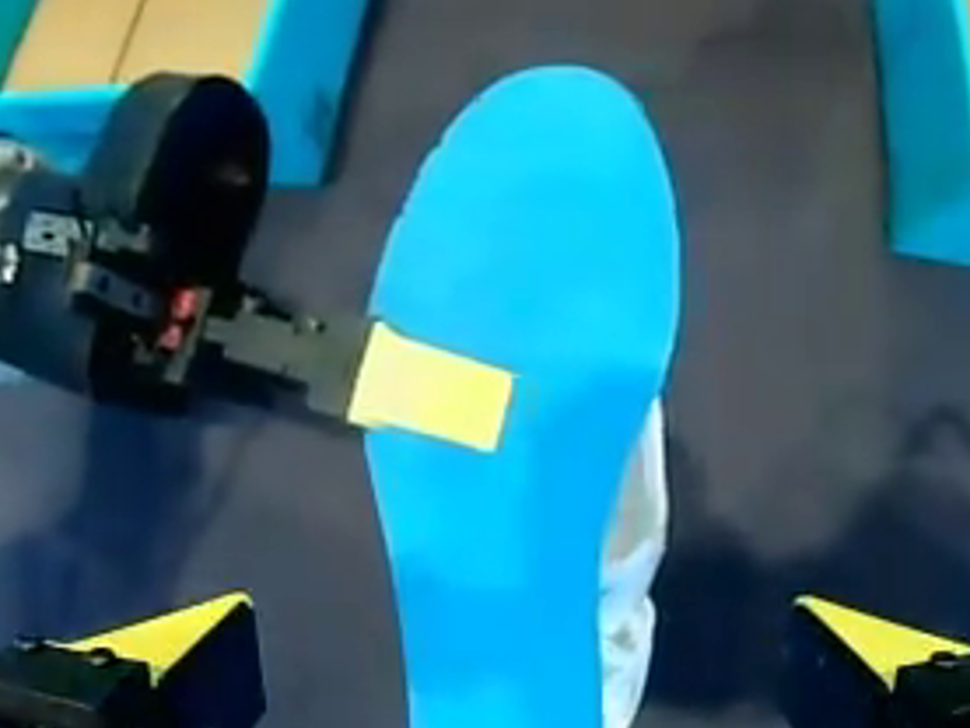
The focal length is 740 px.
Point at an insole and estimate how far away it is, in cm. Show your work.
Pixel: (534, 236)
Edges: (368, 436), (617, 478)
Size in the image = √((617 − 368)² + (478 − 436)²) = 253 px
Real size ≈ 7.0 cm
Depth = focal length × real size / size in the image = 740 × 7.0 / 253 = 20.5 cm
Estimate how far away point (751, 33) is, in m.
0.514
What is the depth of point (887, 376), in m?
0.466
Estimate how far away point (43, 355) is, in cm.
18.8
